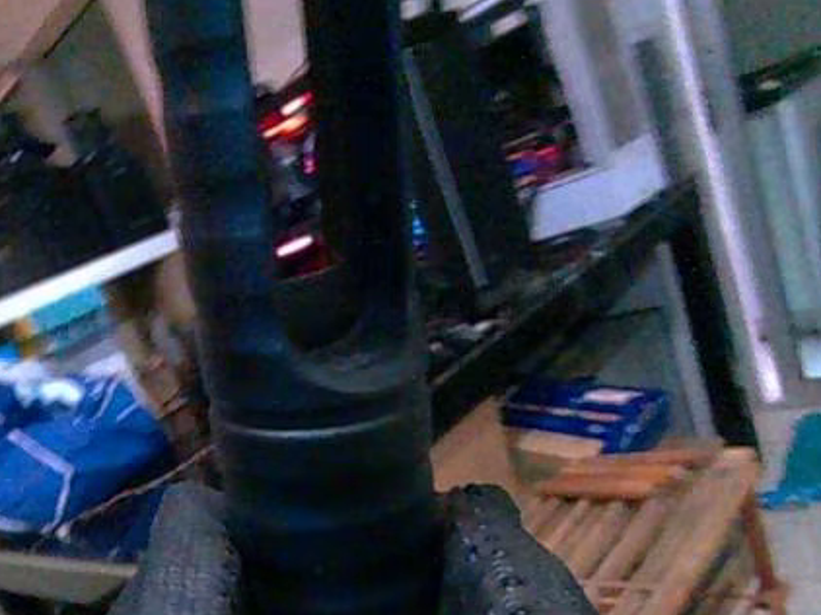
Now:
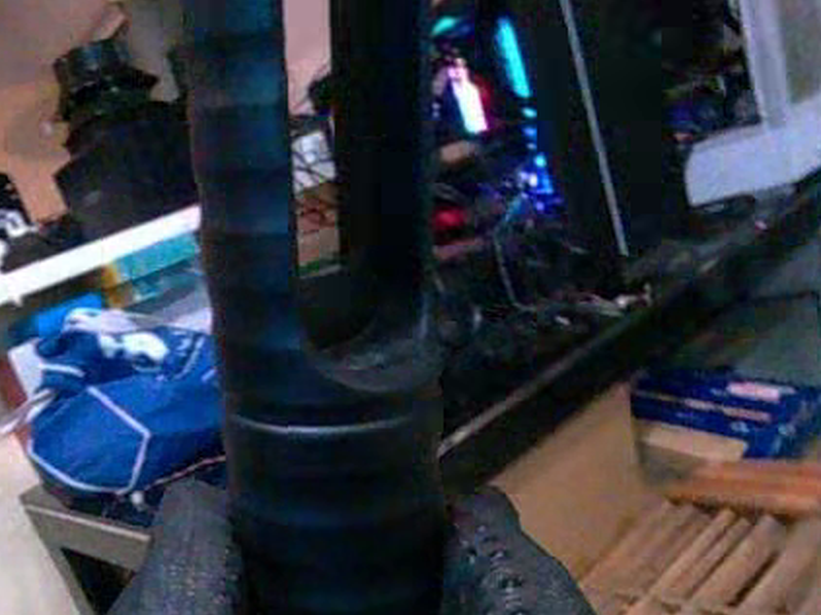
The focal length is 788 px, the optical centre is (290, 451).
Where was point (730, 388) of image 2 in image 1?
[586, 395]
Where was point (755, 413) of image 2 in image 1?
[607, 416]
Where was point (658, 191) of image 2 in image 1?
[502, 232]
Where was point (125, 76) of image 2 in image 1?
[25, 145]
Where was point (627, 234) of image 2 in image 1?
[483, 268]
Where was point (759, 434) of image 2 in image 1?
[611, 434]
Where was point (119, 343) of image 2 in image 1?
[35, 392]
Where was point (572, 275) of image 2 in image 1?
[439, 306]
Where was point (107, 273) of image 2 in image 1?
[20, 326]
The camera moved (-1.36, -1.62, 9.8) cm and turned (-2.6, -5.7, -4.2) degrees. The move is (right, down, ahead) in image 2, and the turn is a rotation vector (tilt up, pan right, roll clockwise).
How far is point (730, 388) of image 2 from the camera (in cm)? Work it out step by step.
Same point in image 1: (586, 395)
Lens distortion: small
With the camera's turn undone = (586, 395) rotated by (2.6, 5.7, 4.2) degrees = (685, 382)
Shift in x = 685 - 730 = -45 px
Pixels from centre = 685 - 290 = 395 px
Depth = (focal length · move right - pixels from centre · move ahead) / shift = (788 · (-1.36) - 395 · 9.8) / (-45) = (-1071.68 - 3871) / (-45) = -4942.68 / (-45) = 109.8 cm
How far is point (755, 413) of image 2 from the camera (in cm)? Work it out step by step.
Same point in image 1: (607, 416)
Lens distortion: small
With the camera's turn undone = (607, 416) rotated by (2.6, 5.7, 4.2) degrees = (706, 405)
Shift in x = 706 - 755 = -49 px
Pixels from centre = 706 - 290 = 416 px
Depth = (focal length · move right - pixels from centre · move ahead) / shift = (788 · (-1.36) - 416 · 9.8) / (-49) = (-1071.68 - 4076.8) / (-49) = -5148.48 / (-49) = 105.1 cm
